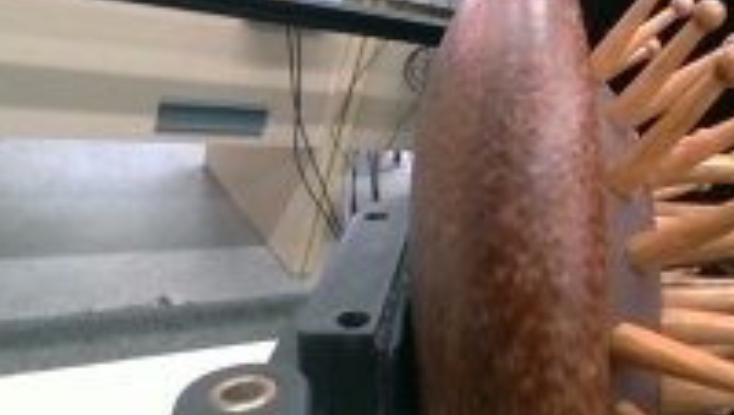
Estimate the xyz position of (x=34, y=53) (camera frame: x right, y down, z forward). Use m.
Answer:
(-0.527, -0.250, 1.389)

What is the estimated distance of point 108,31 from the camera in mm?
1418

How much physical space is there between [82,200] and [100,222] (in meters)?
0.101

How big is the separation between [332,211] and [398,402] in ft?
5.694

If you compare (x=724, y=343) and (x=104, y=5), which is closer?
(x=724, y=343)

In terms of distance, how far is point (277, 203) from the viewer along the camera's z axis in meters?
1.919

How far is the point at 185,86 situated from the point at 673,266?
1.505 meters

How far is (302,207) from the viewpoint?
6.015ft

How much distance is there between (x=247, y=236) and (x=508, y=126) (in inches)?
75.35

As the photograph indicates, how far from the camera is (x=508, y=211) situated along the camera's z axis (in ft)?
0.227

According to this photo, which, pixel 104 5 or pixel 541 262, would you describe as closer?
pixel 541 262

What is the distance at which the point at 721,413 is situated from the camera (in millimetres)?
83

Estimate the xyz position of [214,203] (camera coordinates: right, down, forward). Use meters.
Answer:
(-0.366, -0.009, 2.063)

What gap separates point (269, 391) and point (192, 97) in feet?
4.993

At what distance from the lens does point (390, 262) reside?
0.312ft

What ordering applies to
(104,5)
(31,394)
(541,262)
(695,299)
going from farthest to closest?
(104,5) > (31,394) > (695,299) > (541,262)

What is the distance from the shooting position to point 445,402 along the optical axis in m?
0.073

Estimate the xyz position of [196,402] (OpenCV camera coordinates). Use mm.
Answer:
(-15, 17, 75)

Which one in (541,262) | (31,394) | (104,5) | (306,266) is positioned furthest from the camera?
(306,266)

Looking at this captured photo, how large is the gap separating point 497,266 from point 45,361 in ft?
4.957

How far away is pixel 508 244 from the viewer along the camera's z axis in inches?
2.69

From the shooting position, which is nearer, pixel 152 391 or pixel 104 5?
pixel 152 391

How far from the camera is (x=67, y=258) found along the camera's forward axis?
5.652 feet
